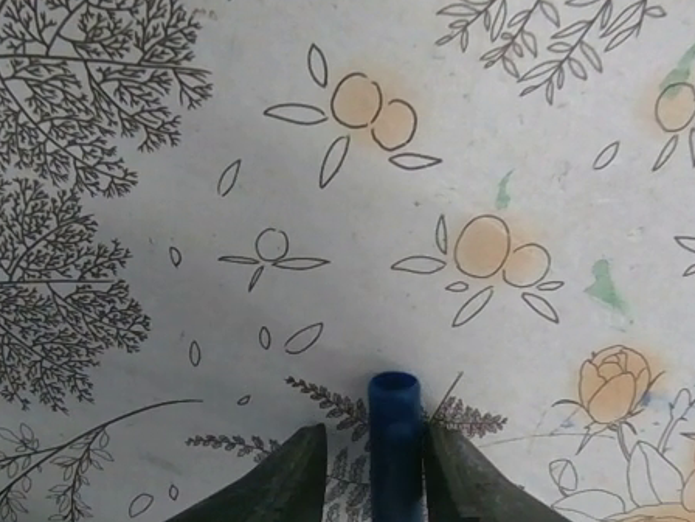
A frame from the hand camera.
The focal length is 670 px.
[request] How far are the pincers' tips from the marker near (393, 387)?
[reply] 1.6 centimetres
